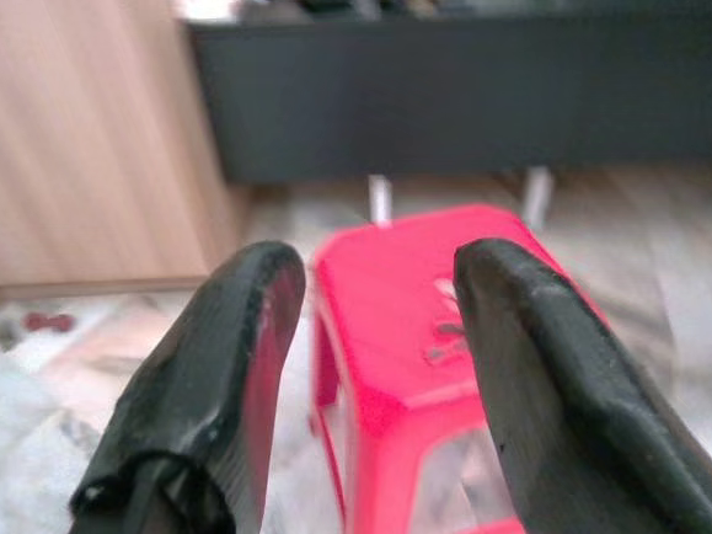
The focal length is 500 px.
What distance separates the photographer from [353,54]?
3.104 ft

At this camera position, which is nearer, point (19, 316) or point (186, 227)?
point (186, 227)

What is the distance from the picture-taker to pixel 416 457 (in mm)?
457

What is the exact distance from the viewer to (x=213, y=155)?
1070 mm

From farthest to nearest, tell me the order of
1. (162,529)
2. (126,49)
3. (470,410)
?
(126,49) → (470,410) → (162,529)

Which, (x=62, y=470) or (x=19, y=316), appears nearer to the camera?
(x=62, y=470)

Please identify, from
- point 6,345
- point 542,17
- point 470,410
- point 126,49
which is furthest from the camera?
point 6,345

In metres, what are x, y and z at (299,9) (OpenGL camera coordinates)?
(-0.109, 0.494, -0.952)

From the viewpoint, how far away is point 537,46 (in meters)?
0.94

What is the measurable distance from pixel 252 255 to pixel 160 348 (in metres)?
0.02

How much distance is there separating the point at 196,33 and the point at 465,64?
51.3cm

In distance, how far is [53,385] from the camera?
100.5 cm

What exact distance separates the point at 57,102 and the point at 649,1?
1059 millimetres

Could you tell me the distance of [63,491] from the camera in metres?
0.84

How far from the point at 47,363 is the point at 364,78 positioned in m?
0.89

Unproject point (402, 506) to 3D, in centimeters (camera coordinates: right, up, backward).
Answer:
(4.9, -25.3, -52.0)

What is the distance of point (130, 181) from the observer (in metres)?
0.94

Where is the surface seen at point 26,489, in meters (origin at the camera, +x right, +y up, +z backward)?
(-0.573, -0.386, -0.849)

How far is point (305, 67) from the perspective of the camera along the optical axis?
960mm

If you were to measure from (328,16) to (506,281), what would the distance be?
954mm

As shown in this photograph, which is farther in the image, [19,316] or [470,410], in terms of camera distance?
[19,316]

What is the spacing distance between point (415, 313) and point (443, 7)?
67.9 centimetres

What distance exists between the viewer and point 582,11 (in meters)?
0.90
